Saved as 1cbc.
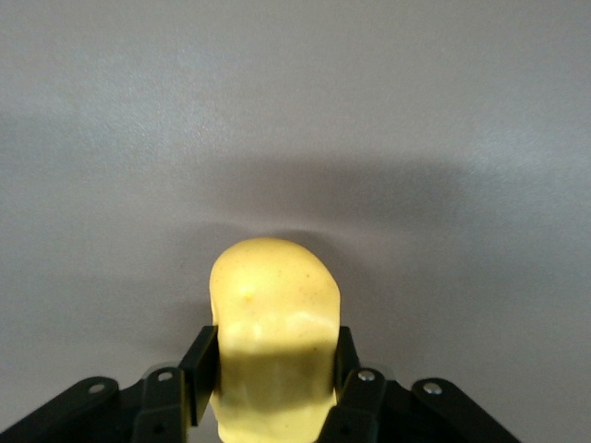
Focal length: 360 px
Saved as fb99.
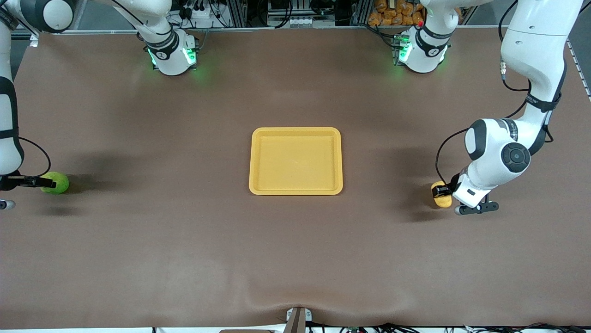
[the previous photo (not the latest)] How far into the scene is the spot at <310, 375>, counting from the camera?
14.1 centimeters
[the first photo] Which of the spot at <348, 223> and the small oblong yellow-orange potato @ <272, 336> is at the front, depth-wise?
the small oblong yellow-orange potato @ <272, 336>
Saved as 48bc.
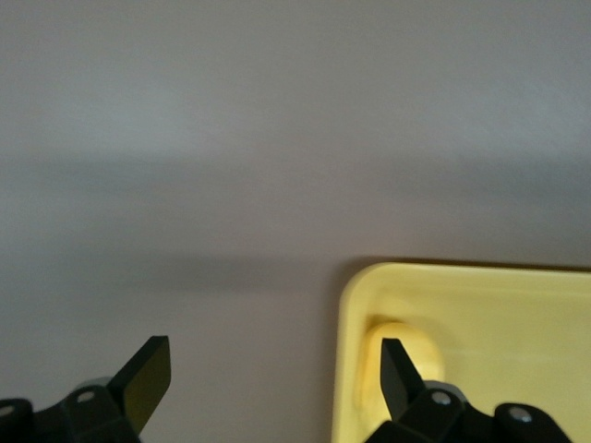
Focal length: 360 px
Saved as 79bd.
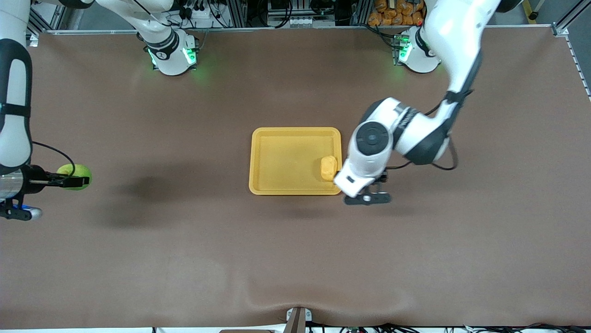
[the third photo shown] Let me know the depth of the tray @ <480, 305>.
29.4 centimeters
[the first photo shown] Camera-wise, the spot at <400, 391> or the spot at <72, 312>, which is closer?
the spot at <400, 391>
